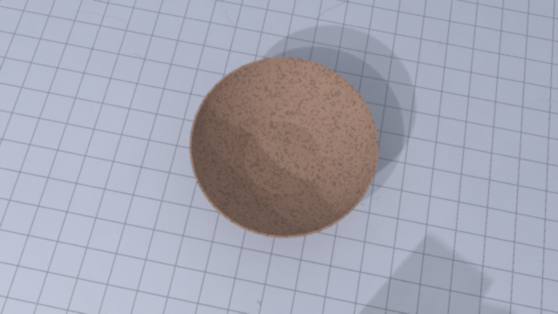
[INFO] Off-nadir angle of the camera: 16 deg
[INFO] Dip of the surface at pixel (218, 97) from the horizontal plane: 60 deg
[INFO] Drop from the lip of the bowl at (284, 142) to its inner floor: 1.3 inches
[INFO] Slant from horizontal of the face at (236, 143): 37 deg
